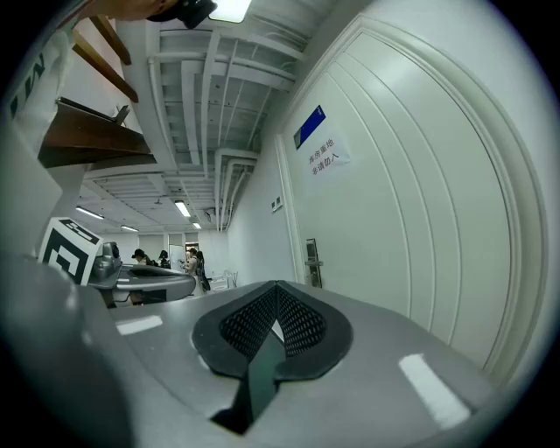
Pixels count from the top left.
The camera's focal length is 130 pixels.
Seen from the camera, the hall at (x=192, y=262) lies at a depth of 9.0 ft.
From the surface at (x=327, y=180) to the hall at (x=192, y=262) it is 11.0 ft.
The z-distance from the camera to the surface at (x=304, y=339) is 0.2 ft.
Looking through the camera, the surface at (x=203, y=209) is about 10.2 ft away.
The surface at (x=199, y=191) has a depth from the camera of 8.0 ft.
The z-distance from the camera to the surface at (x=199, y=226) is 11.0 ft.
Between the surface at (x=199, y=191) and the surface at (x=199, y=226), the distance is 4.3 ft.
